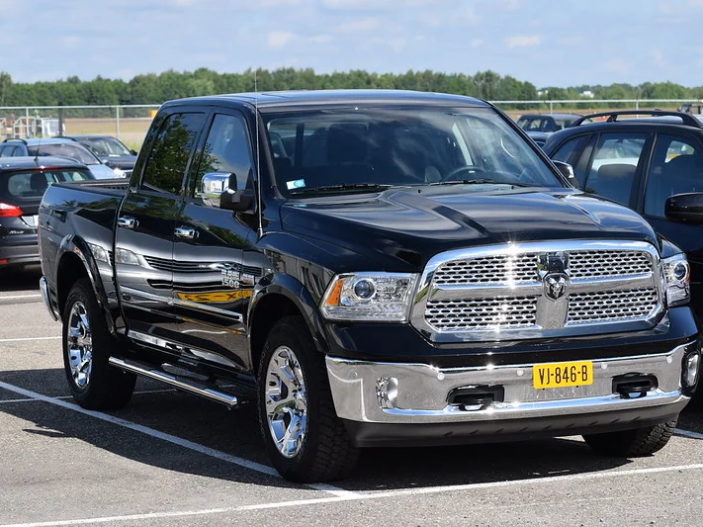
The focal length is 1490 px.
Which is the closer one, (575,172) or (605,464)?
(605,464)

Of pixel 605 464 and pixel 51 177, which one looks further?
pixel 51 177

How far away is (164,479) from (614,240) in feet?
8.64

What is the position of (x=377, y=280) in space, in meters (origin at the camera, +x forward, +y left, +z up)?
(7.05, -0.12, -0.08)

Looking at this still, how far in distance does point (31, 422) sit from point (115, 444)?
107cm

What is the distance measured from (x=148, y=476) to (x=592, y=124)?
14.4 feet

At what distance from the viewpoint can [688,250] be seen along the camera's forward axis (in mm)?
9070

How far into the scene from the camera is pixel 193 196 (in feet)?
29.2

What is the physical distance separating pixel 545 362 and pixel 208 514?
1.74 meters

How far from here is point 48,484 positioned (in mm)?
7745

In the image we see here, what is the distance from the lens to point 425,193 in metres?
8.04

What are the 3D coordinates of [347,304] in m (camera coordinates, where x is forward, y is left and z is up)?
(7.09, 0.02, -0.19)

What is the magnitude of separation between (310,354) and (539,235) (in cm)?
124

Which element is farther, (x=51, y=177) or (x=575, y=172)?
(x=51, y=177)

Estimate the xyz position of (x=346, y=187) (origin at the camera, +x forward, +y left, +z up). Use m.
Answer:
(8.20, 0.03, 0.42)

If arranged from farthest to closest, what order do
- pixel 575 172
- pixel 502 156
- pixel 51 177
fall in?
pixel 51 177
pixel 575 172
pixel 502 156

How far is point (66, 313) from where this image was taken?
34.6 ft

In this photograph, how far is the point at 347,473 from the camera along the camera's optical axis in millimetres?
7465

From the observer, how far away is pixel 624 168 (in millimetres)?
9993

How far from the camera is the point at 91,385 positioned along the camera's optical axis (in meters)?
10.1

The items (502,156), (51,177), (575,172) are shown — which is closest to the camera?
(502,156)

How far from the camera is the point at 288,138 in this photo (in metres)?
8.38

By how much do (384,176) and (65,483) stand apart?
2.39m
